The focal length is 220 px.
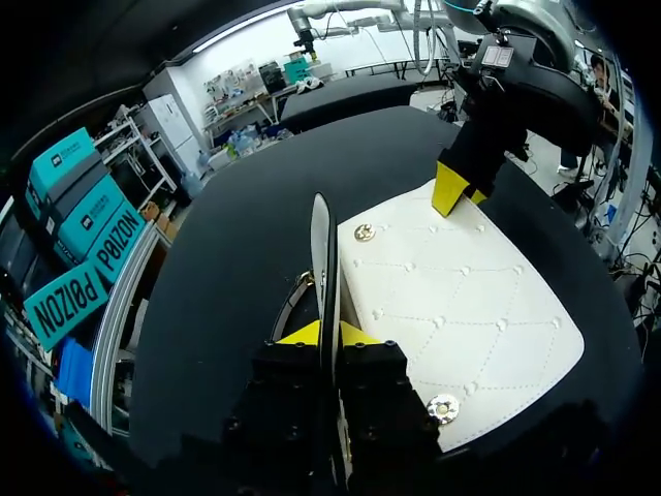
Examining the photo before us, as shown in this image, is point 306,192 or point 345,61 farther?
point 345,61

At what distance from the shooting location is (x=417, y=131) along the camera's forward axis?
0.40 meters

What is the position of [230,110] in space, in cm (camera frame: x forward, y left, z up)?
(375.7, 217.5, 298.7)

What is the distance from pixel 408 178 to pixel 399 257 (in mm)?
184

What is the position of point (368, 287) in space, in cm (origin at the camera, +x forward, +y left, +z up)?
(16.1, -2.9, -3.1)

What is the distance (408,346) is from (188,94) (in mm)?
5600

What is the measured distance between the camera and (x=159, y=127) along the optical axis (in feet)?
8.27

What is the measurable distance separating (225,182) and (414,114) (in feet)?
1.83

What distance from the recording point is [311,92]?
1402 mm

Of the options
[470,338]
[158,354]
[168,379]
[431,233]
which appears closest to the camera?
[470,338]

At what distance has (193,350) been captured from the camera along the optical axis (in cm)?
21.1

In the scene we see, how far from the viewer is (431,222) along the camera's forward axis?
0.17 metres

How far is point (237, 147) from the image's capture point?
10.860ft

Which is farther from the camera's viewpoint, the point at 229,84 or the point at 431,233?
the point at 229,84

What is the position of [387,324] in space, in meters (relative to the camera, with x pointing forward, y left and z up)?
(0.138, -0.039, -0.053)

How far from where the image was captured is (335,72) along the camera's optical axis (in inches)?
132.40

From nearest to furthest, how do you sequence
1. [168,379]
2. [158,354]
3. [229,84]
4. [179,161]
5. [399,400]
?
[399,400] < [168,379] < [158,354] < [179,161] < [229,84]

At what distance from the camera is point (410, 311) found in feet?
0.45

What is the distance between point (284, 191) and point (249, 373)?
0.998ft

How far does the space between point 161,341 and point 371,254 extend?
0.33 meters

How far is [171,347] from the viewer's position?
0.22 meters

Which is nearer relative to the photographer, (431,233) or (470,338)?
(470,338)

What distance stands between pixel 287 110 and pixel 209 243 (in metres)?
1.05
